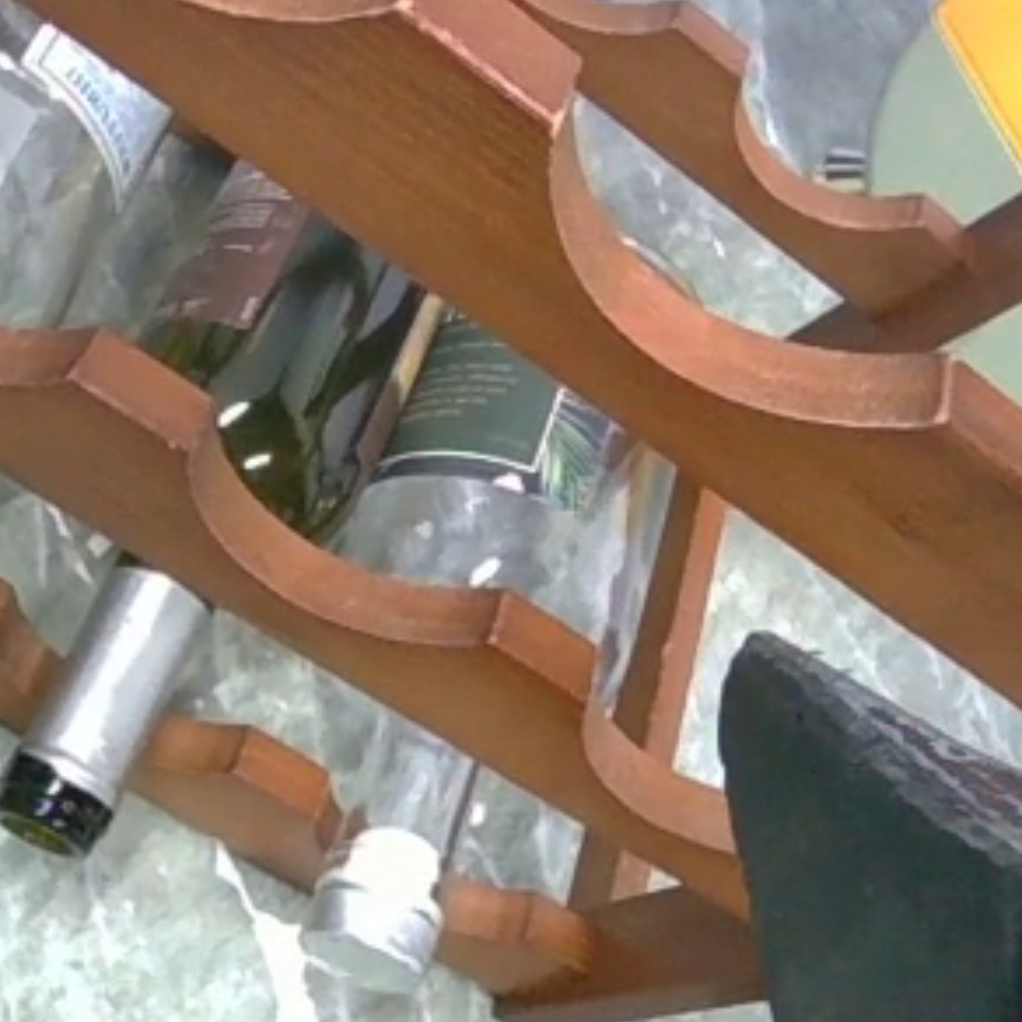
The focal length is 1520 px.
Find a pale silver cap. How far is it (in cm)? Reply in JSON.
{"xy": [376, 904], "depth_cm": 37.1}
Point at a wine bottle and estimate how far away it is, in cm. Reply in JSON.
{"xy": [292, 323], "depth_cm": 40.0}
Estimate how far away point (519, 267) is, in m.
0.212
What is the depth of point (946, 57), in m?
0.617
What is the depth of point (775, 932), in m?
0.129
